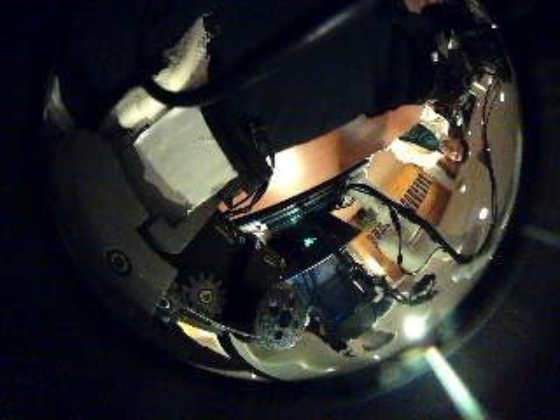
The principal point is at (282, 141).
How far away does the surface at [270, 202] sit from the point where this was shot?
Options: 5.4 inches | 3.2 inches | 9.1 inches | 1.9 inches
9.1 inches
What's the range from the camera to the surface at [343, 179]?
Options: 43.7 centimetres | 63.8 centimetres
43.7 centimetres
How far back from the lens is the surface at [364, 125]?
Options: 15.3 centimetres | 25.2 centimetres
25.2 centimetres
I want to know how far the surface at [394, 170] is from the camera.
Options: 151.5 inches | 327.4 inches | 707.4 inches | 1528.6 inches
151.5 inches
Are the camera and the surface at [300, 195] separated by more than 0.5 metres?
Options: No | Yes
No
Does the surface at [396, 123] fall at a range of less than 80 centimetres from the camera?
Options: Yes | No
Yes
